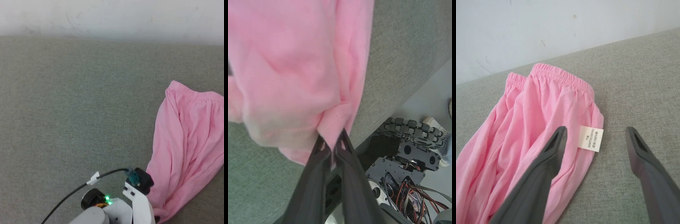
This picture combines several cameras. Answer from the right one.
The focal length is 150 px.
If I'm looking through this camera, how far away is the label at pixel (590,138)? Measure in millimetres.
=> 161
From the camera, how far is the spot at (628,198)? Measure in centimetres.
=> 13.0
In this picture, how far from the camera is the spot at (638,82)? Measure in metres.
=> 0.208
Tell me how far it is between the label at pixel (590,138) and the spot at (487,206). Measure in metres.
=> 0.114
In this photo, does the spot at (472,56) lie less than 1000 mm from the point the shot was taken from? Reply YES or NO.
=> YES
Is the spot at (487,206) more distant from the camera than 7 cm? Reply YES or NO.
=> YES
